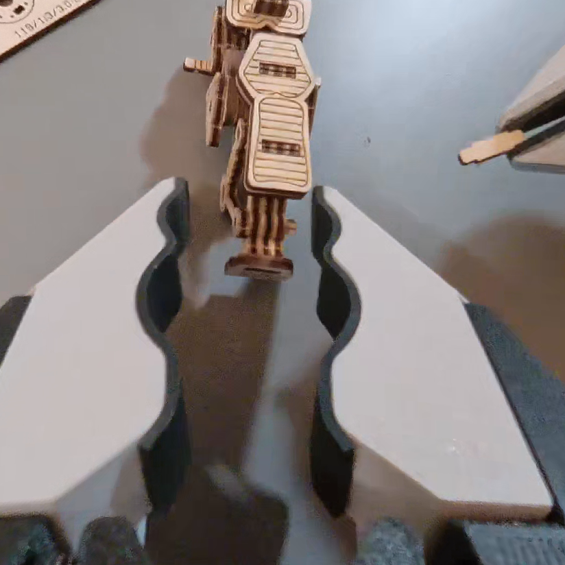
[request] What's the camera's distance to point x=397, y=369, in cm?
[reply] 8.3 cm
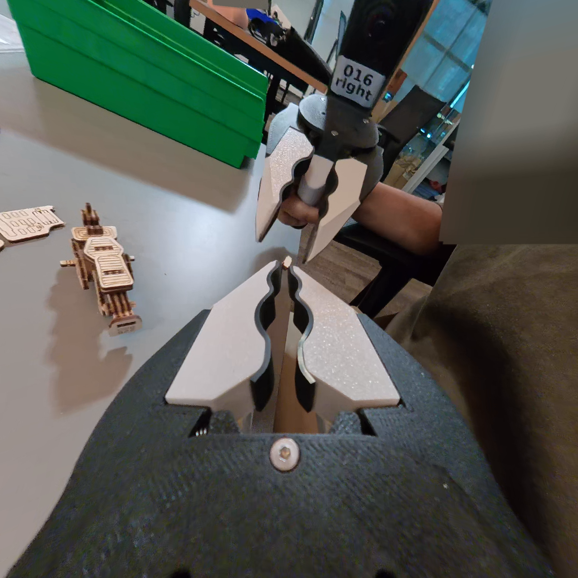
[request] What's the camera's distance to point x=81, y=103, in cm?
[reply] 30.8 cm
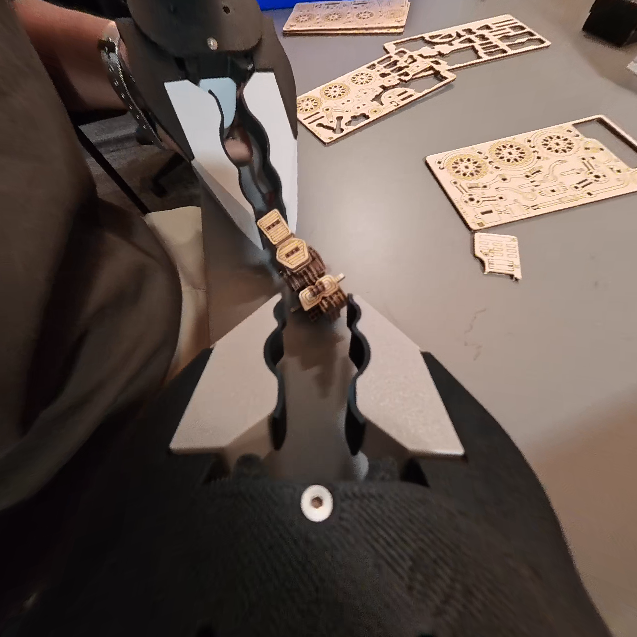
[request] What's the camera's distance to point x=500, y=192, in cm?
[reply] 21.4 cm
